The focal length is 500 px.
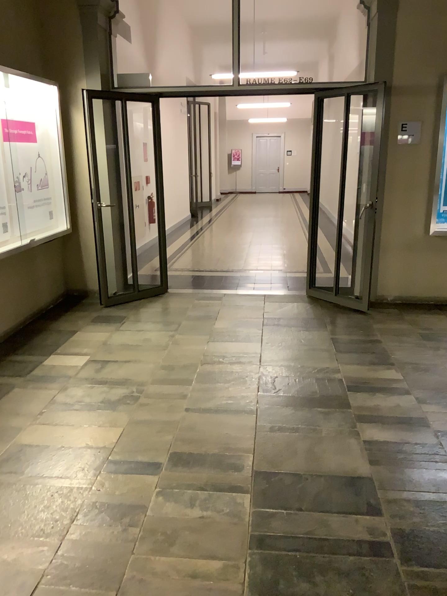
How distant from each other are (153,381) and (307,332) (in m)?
1.52

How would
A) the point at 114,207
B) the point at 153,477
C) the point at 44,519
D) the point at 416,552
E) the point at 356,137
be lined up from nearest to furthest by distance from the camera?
the point at 416,552 → the point at 44,519 → the point at 153,477 → the point at 356,137 → the point at 114,207

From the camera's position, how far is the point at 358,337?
4234mm

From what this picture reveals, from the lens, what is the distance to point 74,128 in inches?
189

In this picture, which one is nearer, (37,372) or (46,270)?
(37,372)

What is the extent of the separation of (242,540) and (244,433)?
0.81 m

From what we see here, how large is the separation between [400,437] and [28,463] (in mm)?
1990

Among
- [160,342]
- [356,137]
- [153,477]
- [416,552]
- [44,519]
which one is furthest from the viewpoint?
[356,137]

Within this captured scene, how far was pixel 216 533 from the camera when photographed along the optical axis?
6.76 ft

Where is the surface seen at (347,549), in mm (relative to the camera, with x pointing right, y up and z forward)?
(494, -1025, 1968)

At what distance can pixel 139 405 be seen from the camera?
3.13 meters

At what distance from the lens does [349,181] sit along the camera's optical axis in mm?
4762

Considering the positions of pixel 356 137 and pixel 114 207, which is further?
pixel 114 207

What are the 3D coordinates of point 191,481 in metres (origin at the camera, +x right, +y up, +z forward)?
(-0.15, -0.92, 2.39)

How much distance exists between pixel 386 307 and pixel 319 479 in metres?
2.95

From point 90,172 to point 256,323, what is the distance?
2.16 m

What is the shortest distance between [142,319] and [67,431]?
6.26ft

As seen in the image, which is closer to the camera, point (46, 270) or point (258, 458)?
point (258, 458)

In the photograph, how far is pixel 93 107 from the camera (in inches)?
185

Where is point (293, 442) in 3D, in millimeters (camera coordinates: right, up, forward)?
(386, -824, 2703)

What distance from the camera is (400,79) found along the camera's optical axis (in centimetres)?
482

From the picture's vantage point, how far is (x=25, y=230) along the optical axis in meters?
4.52

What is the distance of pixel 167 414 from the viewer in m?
3.02
